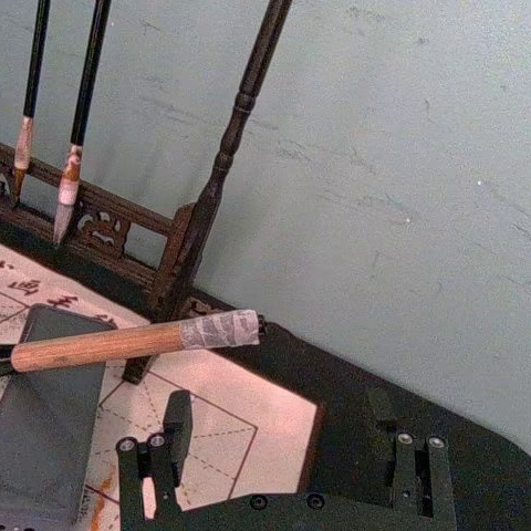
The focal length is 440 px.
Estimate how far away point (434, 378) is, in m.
0.428
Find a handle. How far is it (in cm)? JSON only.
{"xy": [230, 329], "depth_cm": 18.0}
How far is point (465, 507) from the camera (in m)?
0.323
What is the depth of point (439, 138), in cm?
35.3
